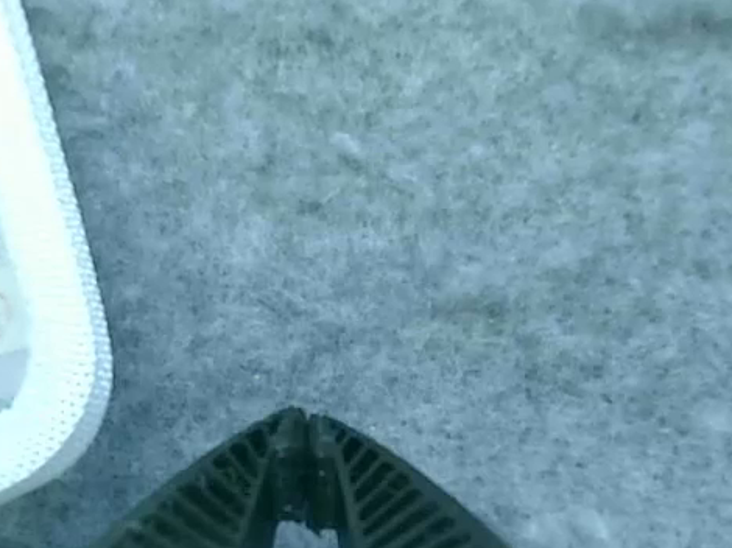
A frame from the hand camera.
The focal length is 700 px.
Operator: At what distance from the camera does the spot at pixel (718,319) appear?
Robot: 0.136 m
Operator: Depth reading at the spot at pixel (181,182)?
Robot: 0.147 m
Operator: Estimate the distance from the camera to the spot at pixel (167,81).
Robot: 0.152 m
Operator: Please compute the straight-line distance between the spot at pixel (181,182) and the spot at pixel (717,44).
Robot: 0.113 m
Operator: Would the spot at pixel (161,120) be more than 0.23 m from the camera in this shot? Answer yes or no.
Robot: No
